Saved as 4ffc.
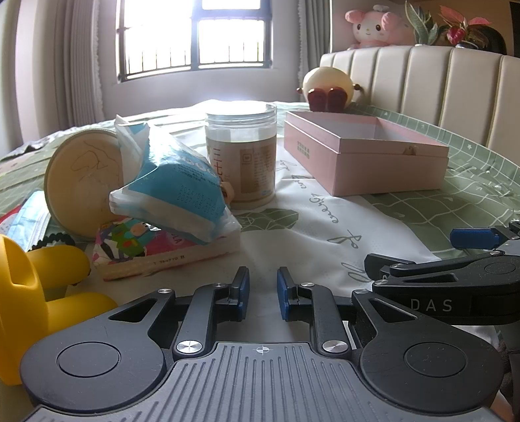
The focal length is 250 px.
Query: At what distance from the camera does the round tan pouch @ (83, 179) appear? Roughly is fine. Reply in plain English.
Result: 0.17 metres from the camera.
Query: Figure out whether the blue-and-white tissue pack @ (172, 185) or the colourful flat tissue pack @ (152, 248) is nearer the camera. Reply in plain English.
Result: The blue-and-white tissue pack is the nearer one.
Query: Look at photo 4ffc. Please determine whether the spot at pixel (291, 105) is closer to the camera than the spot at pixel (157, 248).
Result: No
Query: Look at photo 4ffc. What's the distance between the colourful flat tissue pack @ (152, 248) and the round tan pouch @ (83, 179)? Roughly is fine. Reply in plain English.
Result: Best guess: 0.09 metres.
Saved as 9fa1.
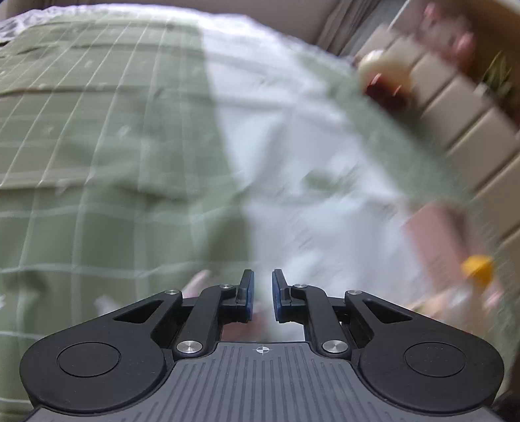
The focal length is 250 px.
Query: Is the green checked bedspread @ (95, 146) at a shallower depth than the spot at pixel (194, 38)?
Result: Yes
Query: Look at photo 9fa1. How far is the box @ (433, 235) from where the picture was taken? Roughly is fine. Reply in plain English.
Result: It's 0.29 metres away.
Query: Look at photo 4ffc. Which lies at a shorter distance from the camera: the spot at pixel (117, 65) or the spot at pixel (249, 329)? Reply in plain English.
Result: Going with the spot at pixel (249, 329).
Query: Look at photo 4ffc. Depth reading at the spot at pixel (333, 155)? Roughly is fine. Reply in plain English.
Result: I'd estimate 0.26 metres.
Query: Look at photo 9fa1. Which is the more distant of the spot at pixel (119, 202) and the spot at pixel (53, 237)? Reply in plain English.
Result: The spot at pixel (119, 202) sits farther back.
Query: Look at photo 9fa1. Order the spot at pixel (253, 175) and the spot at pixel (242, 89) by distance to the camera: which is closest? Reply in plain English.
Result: That would be the spot at pixel (253, 175).
